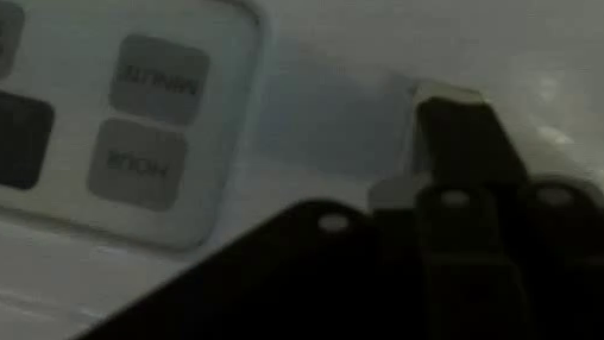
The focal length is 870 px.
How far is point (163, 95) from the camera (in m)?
0.181
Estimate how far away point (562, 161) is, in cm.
18.1
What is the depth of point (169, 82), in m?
0.181
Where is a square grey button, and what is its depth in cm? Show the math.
Position in the image: (138, 163)
Endpoints: (94, 154), (182, 176)
Size in the image = sqrt((182 - 94)^2 + (176 - 154)^2) = 91 px
Real size: about 1.9 cm
Distance from the camera = focal length * real size / size in the image = 870 * 1.9 / 91 = 18.2 cm
